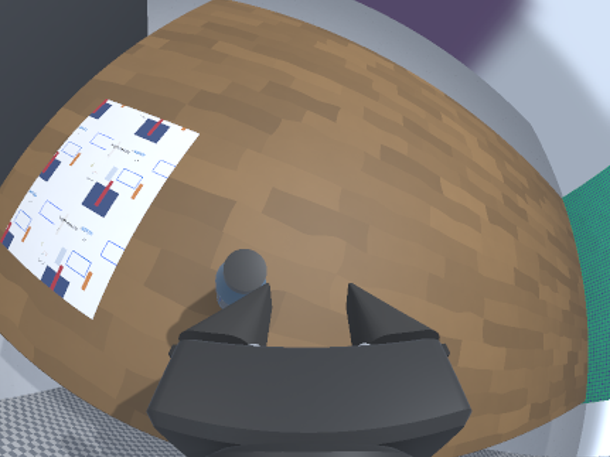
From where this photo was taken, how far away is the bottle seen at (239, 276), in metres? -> 0.169
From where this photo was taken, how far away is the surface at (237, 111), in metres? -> 0.395
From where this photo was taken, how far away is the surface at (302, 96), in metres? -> 0.460
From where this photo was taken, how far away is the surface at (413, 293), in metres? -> 0.362
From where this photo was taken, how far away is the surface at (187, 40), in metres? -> 0.442
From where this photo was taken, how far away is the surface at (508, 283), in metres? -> 0.452
